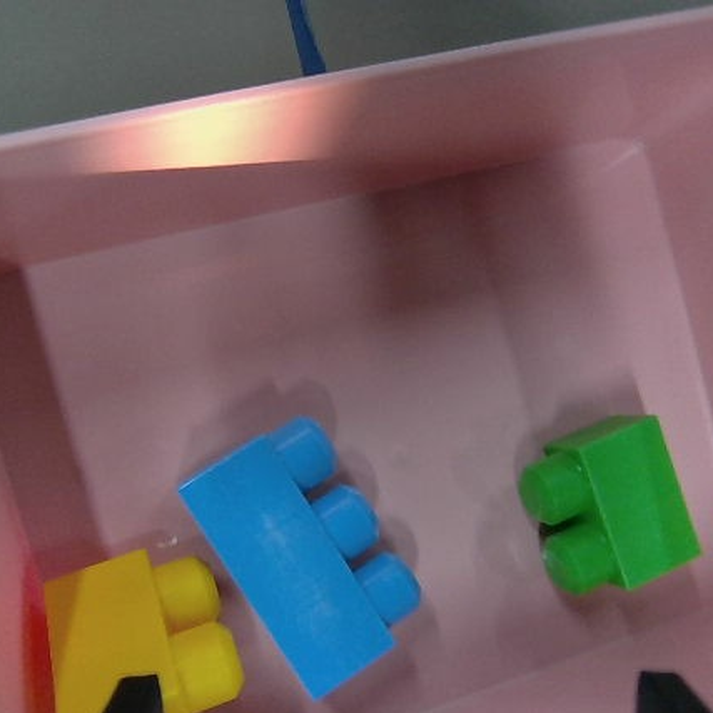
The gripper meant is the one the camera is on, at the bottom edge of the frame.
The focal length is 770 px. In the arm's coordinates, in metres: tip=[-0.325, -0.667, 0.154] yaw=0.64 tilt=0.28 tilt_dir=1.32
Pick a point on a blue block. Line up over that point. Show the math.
Blue block: pixel (284, 546)
Where the gripper would land: (304, 584)
Offset right in the image ≈ -0.007 m
Offset up in the image ≈ 0.014 m
Image right, in the arm's axes = (cos(yaw), sin(yaw)) = (cos(0.64), sin(0.64)) = (0.802, 0.597)
Image up, in the arm's axes = (-sin(yaw), cos(yaw)) = (-0.597, 0.802)
Move = offset right × image right + offset up × image up = -0.007 × (0.802, 0.597) + 0.014 × (-0.597, 0.802) = (-0.014, 0.007) m
New position = tip + move = (-0.325, -0.667) + (-0.014, 0.007) = (-0.339, -0.660) m
Distance to move = √((-0.014)² + 0.007²) = 0.016 m
Lined up before the move (within 0.02 m)? 0.016 < 0.02, so yes
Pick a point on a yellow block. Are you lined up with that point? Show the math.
Yellow block: pixel (126, 616)
Where the gripper would land: (304, 584)
Offset right in the image ≈ -0.064 m
Offset up in the image ≈ -0.009 m
Image right, in the arm's axes = (cos(yaw), sin(yaw)) = (cos(0.64), sin(0.64)) = (0.802, 0.597)
Image up, in the arm's axes = (-sin(yaw), cos(yaw)) = (-0.597, 0.802)
Move = offset right × image right + offset up × image up = -0.064 × (0.802, 0.597) + (-0.009) × (-0.597, 0.802) = (-0.046, -0.045) m
New position = tip + move = (-0.325, -0.667) + (-0.046, -0.045) = (-0.371, -0.712) m
Distance to move = √((-0.046)² + (-0.045)²) = 0.064 m
Lined up (within 0.02 m)? 0.064 ≥ 0.02, so no
